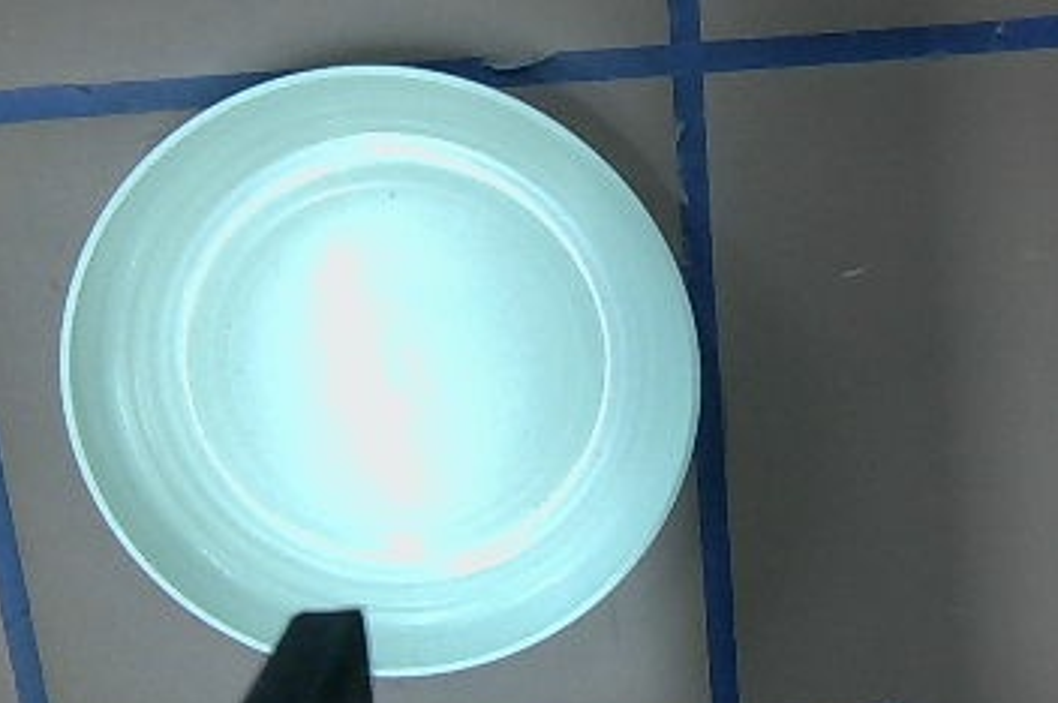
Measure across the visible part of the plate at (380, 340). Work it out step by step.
Physical size: about 19.8 cm
Edges: (66, 301), (693, 433)
Size in pixels = sqrt((693 - 66)^2 + (433 - 301)^2) = 641 px
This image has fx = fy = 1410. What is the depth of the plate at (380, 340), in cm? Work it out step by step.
Distance = focal length * physical size / size in pixels = 1410 * 19.8 / 641 = 43.6 cm
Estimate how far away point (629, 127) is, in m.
0.45
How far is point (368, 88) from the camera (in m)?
0.42
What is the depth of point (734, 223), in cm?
45.6
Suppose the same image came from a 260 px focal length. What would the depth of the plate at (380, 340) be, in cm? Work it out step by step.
Distance = focal length * physical size / size in pixels = 260 * 19.8 / 641 = 8.0 cm
